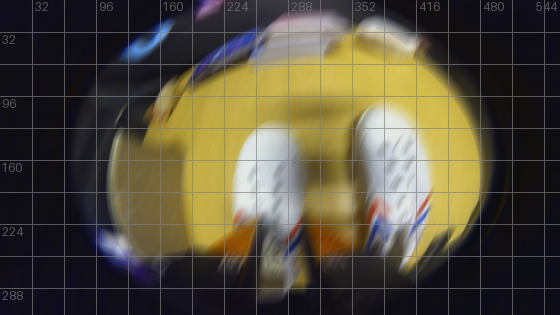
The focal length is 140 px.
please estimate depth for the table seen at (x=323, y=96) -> Approximately 0.183 m.
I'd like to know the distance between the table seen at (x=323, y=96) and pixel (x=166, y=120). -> Approximately 0.523 m.
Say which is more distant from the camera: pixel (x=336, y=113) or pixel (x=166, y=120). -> Pixel (x=166, y=120).
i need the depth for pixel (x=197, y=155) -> Approximately 0.251 m.
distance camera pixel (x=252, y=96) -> Approximately 0.232 m.
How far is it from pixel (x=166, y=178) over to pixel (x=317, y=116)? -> Approximately 0.294 m.
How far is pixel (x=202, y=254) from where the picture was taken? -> Approximately 0.062 m.
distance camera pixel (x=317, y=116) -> Approximately 0.180 m.
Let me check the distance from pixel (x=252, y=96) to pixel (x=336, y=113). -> Approximately 0.156 m.
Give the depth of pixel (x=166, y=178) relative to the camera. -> Approximately 0.206 m.
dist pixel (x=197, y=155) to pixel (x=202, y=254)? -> Approximately 0.241 m.
